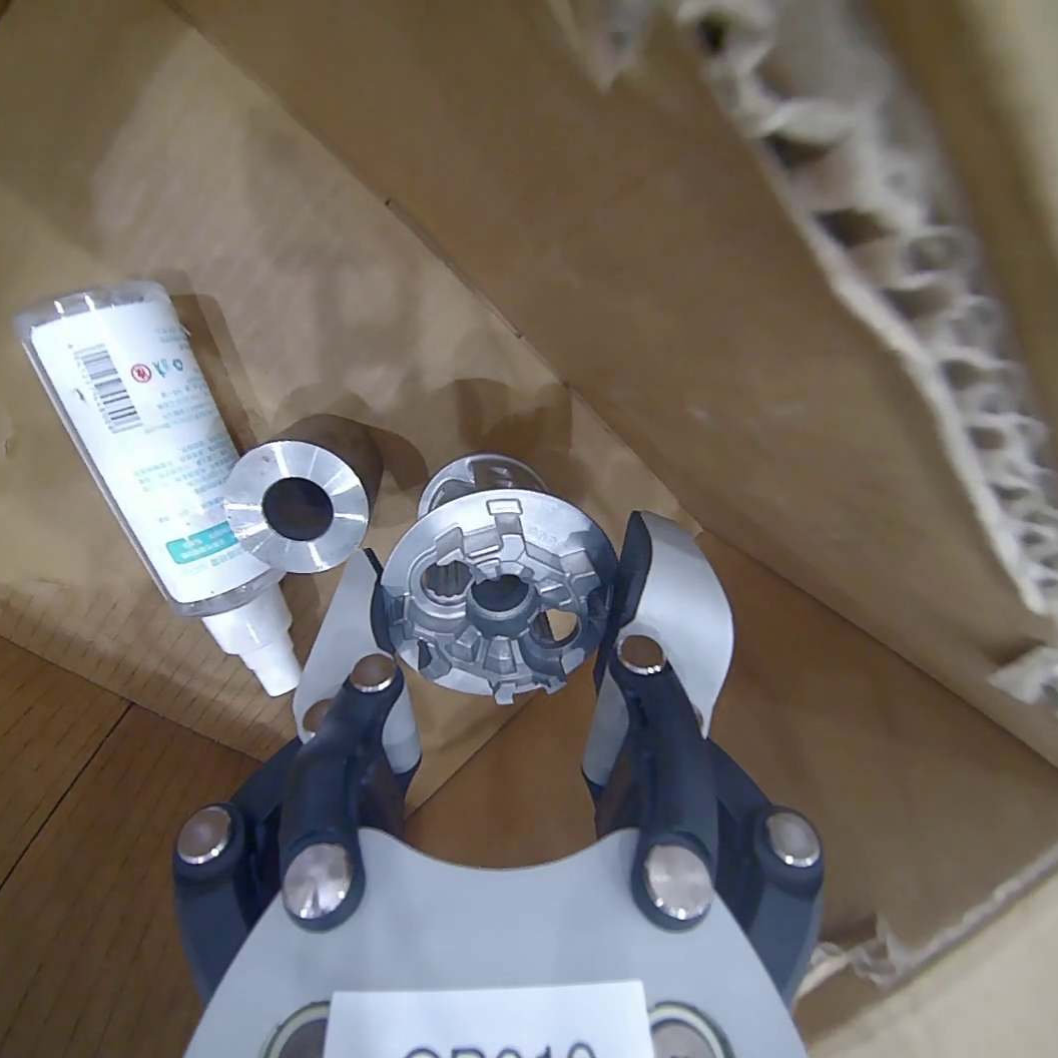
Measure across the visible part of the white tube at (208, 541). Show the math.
Actual size ≈ 14.2 cm
Endpoints: (80, 292), (286, 691)
Apparent size = √((286 - 80)² + (691 - 292)²) = 449 px
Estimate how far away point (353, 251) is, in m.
0.15
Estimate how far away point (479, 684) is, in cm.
10.9
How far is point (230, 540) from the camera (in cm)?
15.0
